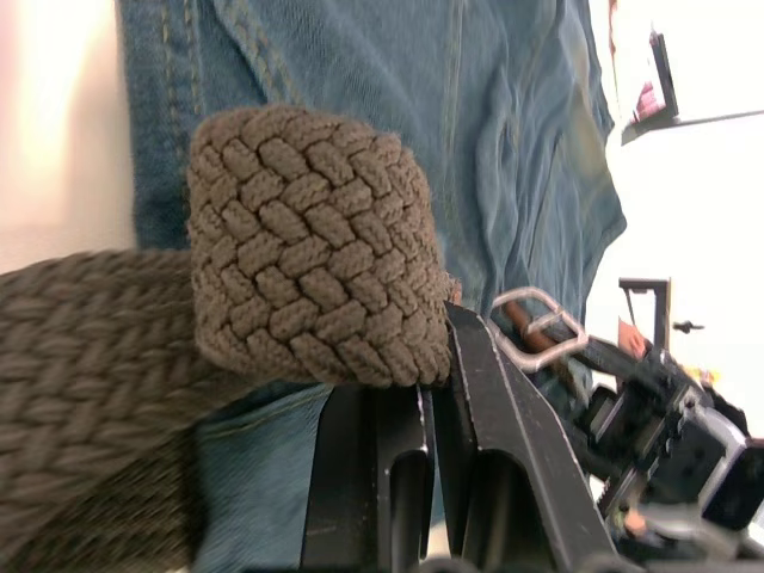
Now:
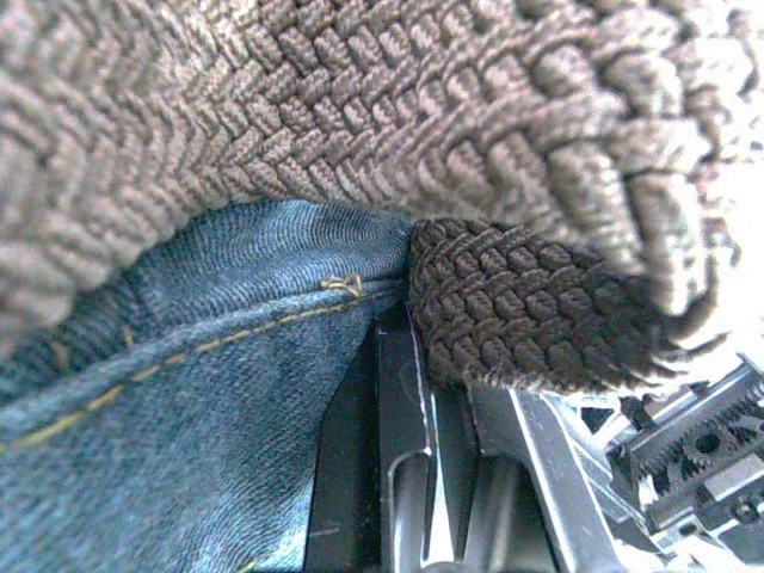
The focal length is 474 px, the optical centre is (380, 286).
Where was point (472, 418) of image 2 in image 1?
on the gripper
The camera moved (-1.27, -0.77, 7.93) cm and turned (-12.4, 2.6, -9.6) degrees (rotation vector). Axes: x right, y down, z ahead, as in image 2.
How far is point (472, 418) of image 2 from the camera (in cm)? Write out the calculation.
Same point in image 1: it moves with the camera, so can't triangulate
Estimated depth: about 6.2 cm
